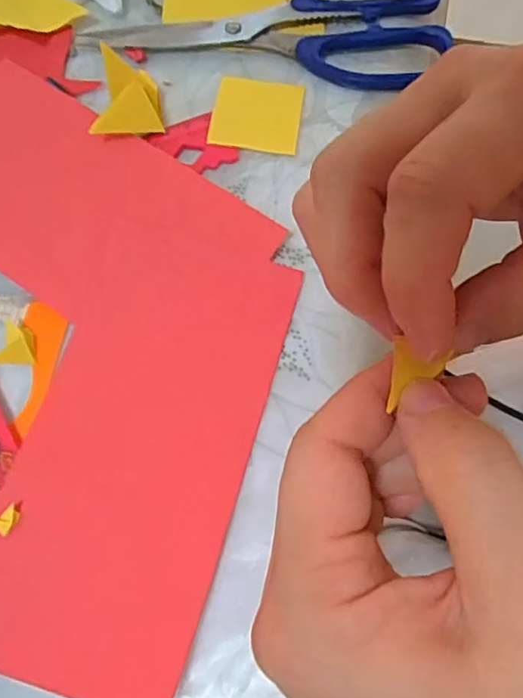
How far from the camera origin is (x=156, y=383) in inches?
9.43

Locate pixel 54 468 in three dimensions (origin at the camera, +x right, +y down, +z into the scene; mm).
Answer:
(-79, 45, 229)

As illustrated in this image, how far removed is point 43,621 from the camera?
0.681 ft

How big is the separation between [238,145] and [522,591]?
0.221 metres

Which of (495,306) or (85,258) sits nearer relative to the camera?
(495,306)

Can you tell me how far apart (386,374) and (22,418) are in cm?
15.7

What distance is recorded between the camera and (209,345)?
0.795ft

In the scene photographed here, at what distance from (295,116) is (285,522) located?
20.7cm

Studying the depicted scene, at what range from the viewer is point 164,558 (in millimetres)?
215

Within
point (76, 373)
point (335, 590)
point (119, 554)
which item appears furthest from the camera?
point (76, 373)

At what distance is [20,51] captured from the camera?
28.7 centimetres

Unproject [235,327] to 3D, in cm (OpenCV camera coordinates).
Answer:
(-1.1, -1.0, 24.4)

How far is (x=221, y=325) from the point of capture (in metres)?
0.244

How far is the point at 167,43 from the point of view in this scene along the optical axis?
0.286m

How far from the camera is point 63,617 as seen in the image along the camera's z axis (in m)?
0.208

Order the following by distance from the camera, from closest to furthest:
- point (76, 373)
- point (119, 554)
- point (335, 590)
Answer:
point (335, 590)
point (119, 554)
point (76, 373)

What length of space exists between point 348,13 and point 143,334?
19.3 centimetres

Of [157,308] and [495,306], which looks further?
[157,308]

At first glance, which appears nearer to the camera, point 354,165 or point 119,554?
point 354,165

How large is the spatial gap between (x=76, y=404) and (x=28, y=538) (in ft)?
0.166

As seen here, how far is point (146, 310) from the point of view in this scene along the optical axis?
246 millimetres

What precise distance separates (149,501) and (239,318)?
80 millimetres

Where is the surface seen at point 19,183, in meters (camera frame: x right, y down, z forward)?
(-0.110, -0.076, 0.265)
